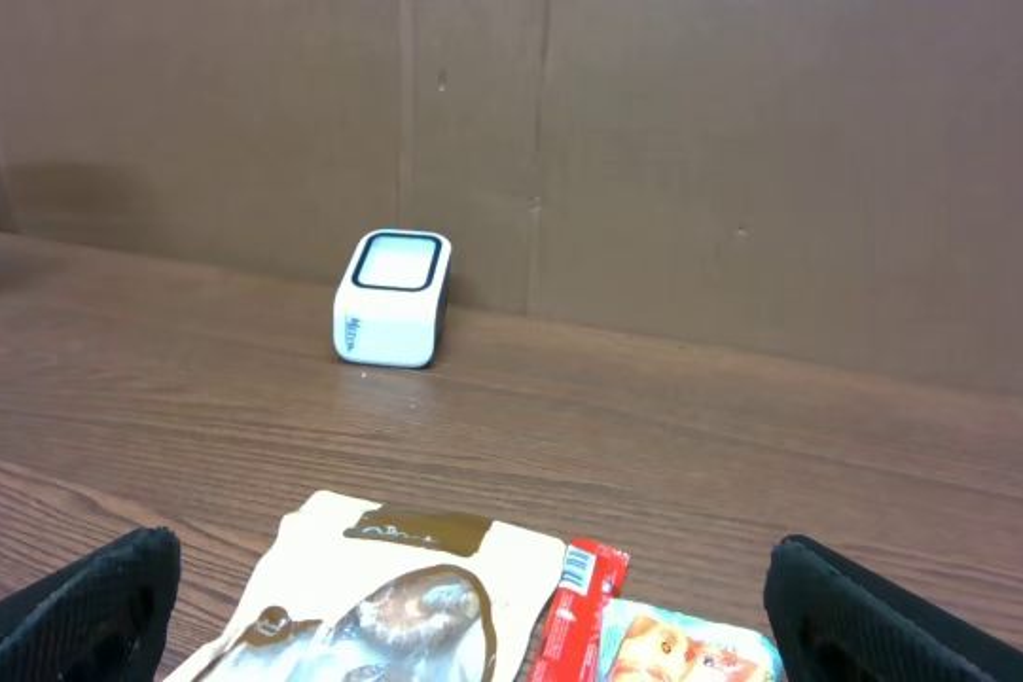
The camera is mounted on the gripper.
Prompt: the white barcode scanner how wide
Response: 9.3 centimetres

Prompt: Depth of the thin red stick pack from the viewer?
Response: 29.9 centimetres

Prompt: From the camera, how far is the white barcode scanner?
Response: 51.7 centimetres

Prompt: Quick check: how far is the thin red stick pack at column 571, row 607 from the white barcode scanner at column 393, row 300?
Response: 29.6 centimetres

